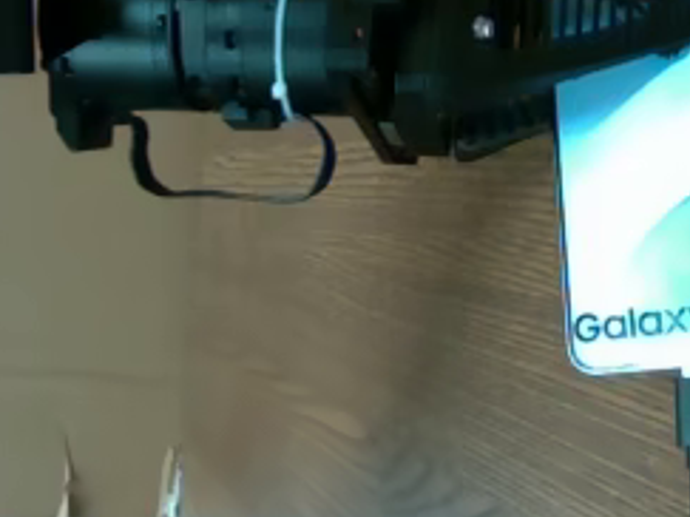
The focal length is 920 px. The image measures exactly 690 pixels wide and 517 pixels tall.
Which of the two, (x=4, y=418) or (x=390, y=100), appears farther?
(x=4, y=418)

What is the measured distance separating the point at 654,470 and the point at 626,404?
2.6 centimetres

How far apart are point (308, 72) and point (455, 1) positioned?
0.166 ft

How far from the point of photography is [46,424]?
903 millimetres

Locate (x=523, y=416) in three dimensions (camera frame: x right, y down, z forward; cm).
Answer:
(7.4, 6.5, 37.5)

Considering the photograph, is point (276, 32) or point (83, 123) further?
point (83, 123)

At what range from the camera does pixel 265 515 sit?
67.3cm

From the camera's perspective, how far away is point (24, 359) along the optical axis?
0.89 meters

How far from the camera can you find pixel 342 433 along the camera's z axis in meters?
0.55

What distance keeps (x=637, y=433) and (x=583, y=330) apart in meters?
0.05

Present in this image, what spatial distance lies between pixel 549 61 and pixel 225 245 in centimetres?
58.8

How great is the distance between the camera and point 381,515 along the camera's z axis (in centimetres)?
49.3

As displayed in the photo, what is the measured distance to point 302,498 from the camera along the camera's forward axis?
0.61 m

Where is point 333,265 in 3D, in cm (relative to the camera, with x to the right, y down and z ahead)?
(-0.7, 0.5, 58.8)

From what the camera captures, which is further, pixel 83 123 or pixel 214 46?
pixel 83 123

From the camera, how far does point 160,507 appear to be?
3.156 feet

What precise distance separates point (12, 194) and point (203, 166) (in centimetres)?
18.2

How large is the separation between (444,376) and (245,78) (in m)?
0.20

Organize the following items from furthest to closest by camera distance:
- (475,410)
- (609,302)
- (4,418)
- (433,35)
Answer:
1. (4,418)
2. (475,410)
3. (609,302)
4. (433,35)

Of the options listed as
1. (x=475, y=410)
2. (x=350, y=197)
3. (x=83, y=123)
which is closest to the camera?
(x=83, y=123)

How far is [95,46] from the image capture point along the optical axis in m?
0.30

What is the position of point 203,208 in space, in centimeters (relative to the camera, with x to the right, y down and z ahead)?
(-14.0, -4.9, 92.2)

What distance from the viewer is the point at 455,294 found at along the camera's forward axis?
0.44 meters
